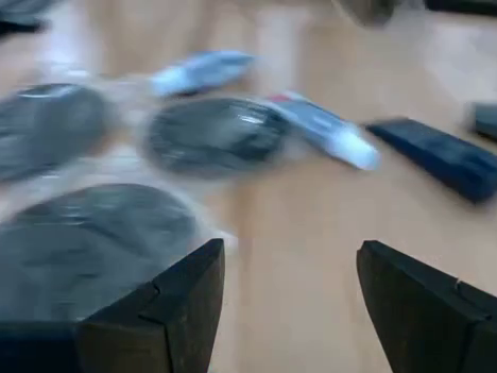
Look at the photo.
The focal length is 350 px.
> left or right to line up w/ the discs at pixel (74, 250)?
Going by the photo, left.
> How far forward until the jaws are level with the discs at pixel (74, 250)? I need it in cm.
About 4.3 centimeters, forward only.
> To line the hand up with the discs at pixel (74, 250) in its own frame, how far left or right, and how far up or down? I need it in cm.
Shift 9.4 centimeters left and 2.4 centimeters down.
